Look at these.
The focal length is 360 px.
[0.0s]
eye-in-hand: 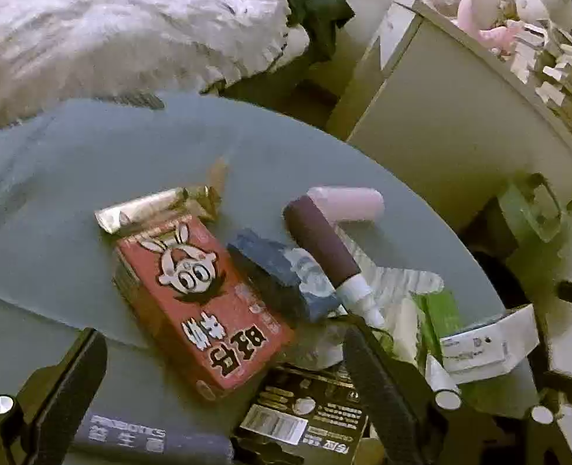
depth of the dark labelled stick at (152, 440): 128 mm
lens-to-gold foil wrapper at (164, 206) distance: 210 mm
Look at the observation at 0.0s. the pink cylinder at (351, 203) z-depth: 292 mm
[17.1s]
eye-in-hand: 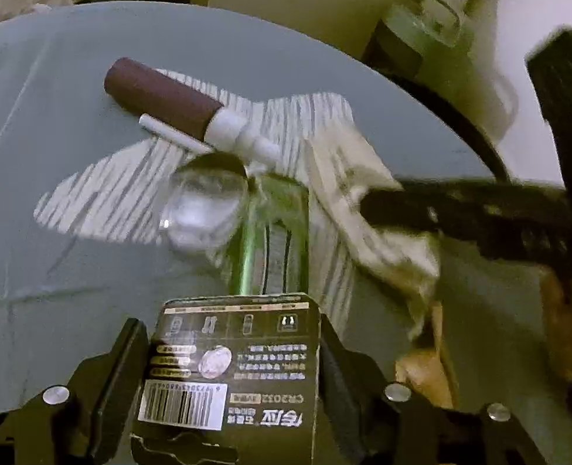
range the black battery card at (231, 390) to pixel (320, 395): 26 mm
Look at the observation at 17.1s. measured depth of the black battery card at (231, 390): 96 mm
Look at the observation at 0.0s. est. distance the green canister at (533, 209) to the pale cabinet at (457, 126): 239 mm
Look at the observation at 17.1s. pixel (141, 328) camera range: 101 mm
